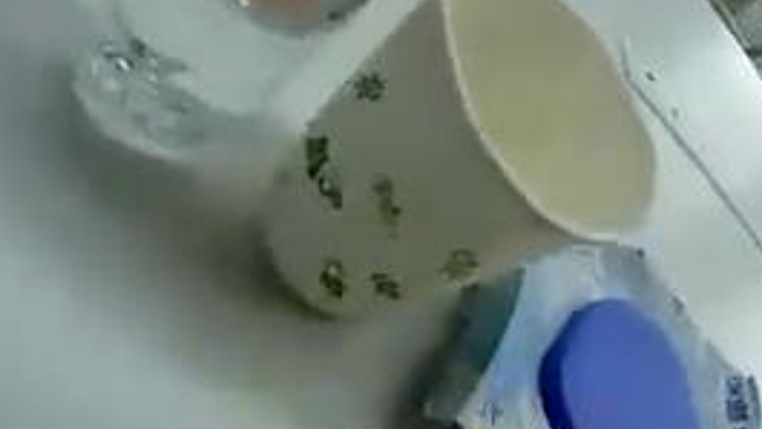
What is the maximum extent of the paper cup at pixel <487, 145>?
9.0 cm
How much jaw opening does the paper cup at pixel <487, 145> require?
5.0 cm
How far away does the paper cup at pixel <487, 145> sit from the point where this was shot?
9.1 cm
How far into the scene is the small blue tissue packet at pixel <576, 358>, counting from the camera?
19.7 cm
